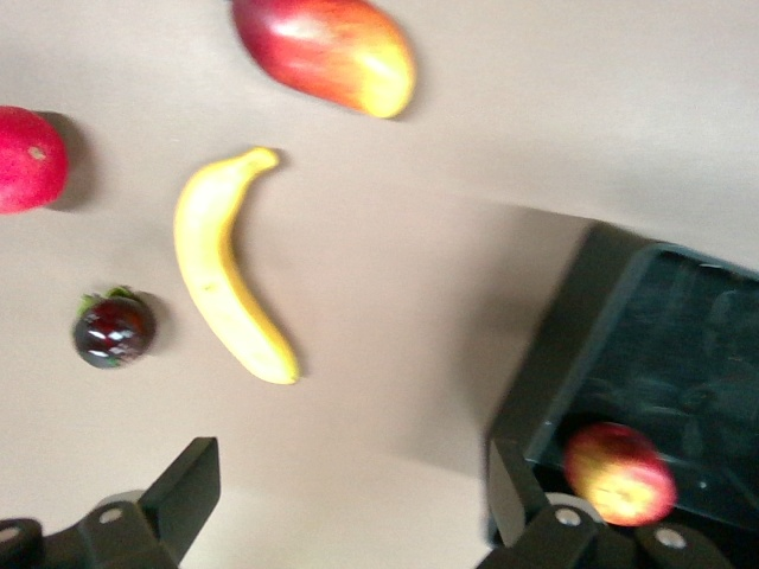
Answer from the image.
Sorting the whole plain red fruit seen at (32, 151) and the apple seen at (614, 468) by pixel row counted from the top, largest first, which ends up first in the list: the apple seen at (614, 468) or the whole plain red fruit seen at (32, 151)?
The apple.
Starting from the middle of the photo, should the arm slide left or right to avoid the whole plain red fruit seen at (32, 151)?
Right.
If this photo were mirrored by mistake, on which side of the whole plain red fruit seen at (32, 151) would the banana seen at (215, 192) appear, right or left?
Left.
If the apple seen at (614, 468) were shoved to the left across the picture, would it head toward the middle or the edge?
The middle.
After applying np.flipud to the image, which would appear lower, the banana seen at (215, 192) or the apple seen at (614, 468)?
The banana.
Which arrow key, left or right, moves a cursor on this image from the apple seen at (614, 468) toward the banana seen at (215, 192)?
Left.
